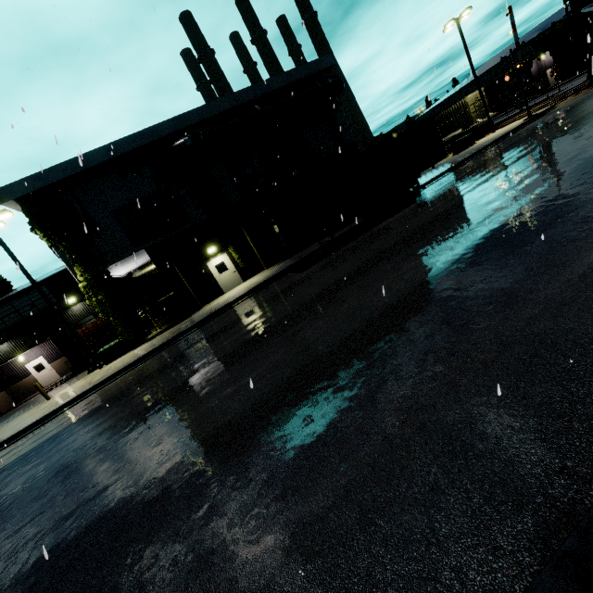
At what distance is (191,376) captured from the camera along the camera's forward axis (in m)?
8.64

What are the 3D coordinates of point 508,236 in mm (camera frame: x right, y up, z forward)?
(4502, 1271, 6305)

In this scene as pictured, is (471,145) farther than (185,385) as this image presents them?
Yes

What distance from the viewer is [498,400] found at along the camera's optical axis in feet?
9.75

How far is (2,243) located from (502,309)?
22.3 m

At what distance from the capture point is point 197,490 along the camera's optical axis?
13.2ft

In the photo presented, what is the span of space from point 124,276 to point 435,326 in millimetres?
28230

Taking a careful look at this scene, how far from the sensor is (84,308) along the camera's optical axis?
2538 cm

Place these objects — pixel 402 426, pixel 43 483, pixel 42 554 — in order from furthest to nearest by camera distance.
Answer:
pixel 43 483, pixel 42 554, pixel 402 426

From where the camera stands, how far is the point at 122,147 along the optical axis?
16797mm

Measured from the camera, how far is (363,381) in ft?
14.3

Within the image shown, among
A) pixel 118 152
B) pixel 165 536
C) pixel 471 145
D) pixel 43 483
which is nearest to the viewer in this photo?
pixel 165 536

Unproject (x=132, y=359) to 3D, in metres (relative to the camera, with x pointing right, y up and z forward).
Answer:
(-8.50, -3.23, 15.33)

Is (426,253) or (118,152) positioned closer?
(426,253)

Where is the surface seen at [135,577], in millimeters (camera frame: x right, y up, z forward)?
(-1768, -3094, 3262)

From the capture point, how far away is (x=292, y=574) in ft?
8.15

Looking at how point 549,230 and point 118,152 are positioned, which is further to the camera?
point 118,152

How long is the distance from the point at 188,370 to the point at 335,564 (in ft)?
26.0

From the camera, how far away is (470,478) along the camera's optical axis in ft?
8.07

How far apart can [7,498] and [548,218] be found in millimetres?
14002

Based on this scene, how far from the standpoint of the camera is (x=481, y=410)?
2963mm

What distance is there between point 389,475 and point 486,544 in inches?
35.6

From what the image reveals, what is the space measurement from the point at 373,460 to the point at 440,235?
745 centimetres
